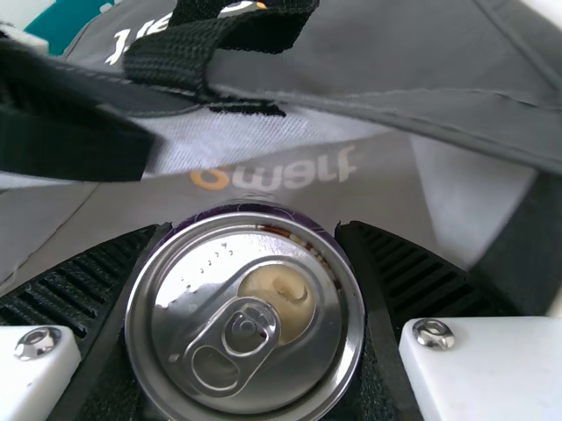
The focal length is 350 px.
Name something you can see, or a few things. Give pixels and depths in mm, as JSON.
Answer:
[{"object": "can", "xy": [245, 324], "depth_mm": 79}]

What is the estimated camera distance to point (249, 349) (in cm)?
7.9

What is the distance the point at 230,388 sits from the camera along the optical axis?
0.078m

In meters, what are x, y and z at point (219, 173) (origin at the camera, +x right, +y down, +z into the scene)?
(-0.057, -0.034, 0.320)

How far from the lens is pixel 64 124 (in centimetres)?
11.8

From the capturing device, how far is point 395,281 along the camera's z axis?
0.278 feet

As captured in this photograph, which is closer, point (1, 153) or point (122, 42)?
point (1, 153)

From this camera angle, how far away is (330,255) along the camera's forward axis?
8.5 centimetres

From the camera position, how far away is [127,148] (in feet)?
0.450

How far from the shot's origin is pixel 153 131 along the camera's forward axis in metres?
0.146

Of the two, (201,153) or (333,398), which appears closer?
(333,398)

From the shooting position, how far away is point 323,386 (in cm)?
8.1

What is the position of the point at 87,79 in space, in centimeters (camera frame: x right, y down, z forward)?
(-7.4, -5.0, 13.0)

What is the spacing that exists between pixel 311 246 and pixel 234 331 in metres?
0.027

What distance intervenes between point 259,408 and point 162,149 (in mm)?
114

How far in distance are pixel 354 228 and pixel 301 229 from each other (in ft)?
0.098

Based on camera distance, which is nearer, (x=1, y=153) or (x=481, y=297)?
(x=481, y=297)
